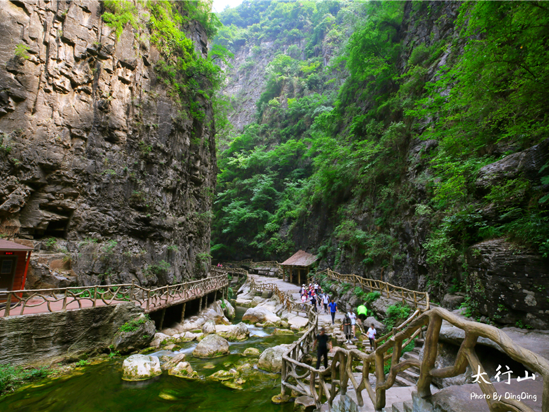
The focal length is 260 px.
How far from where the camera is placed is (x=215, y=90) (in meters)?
23.8

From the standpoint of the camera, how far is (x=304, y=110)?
4076 centimetres

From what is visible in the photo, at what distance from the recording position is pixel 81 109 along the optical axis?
14.6m

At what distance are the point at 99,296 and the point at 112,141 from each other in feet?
28.8

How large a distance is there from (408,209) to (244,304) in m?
15.9

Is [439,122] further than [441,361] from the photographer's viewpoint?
Yes

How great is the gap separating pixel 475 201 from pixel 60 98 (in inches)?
745

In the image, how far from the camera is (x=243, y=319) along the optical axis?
16.4m

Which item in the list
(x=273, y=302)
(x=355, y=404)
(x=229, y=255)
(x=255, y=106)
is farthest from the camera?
(x=255, y=106)

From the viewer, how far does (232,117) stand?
58238 millimetres

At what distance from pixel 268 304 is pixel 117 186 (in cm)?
1286

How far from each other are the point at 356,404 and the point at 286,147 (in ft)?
122

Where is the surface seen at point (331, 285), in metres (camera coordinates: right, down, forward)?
(4.30, 5.91, 18.79)

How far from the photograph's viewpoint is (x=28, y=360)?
793 centimetres

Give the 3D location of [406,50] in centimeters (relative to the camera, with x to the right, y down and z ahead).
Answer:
(1028, -1203, 1935)

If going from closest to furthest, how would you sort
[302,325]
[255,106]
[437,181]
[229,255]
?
1. [437,181]
2. [302,325]
3. [229,255]
4. [255,106]

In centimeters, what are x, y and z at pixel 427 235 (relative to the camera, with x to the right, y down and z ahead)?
(705, 135, 1139)

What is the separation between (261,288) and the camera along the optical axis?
80.6 ft

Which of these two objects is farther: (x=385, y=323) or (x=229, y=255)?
(x=229, y=255)

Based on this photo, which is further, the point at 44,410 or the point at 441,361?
the point at 44,410

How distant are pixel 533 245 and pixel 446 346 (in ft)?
8.49

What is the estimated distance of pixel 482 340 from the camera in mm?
3148

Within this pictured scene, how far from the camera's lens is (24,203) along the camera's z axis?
1264cm
